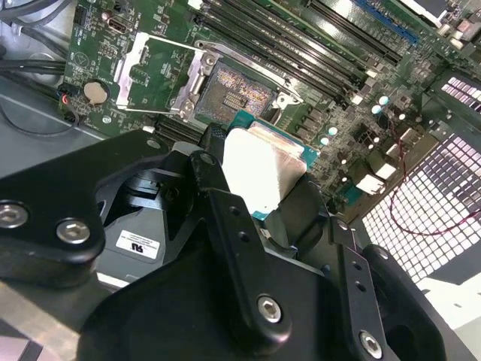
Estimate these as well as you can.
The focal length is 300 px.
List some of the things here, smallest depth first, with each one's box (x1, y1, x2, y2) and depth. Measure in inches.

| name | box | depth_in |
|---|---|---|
| blue RAM slot | [352, 0, 419, 44] | 8.9 |
| black RAM slot | [201, 14, 341, 102] | 9.1 |
| black RAM slot | [310, 1, 402, 65] | 9.2 |
| black RAM slot | [223, 0, 361, 87] | 9.3 |
| black RAM slot | [210, 3, 352, 93] | 9.3 |
| black cable | [11, 0, 73, 28] | 9.4 |
| black cable | [5, 21, 68, 59] | 9.9 |
| green motherboard | [65, 0, 481, 199] | 9.9 |
| black cable | [0, 59, 65, 69] | 10.2 |
| black cable | [0, 66, 65, 75] | 10.3 |
| black cable | [0, 71, 59, 101] | 10.9 |

